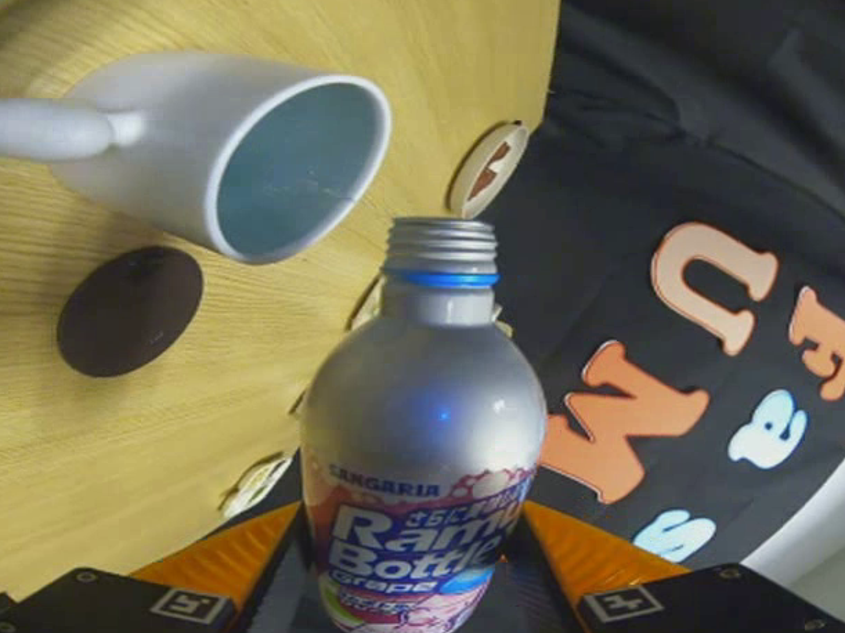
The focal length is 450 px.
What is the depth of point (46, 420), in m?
0.185
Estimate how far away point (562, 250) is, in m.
0.782
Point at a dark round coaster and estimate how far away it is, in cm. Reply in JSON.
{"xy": [136, 300], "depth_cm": 21.6}
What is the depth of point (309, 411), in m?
0.111
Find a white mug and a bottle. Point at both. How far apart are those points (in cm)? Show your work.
White mug: at (215, 141), depth ~ 9.7 cm
Bottle: at (423, 397), depth ~ 9.8 cm
Difference in the image plane ~ 9.0 cm
Depth difference = 9.8 - 9.7 = 0.1 cm
Distance = sqrt(difference in the image plane**2 + depth difference**2) = sqrt(9.0**2 + 0.1**2) = 9.0 cm
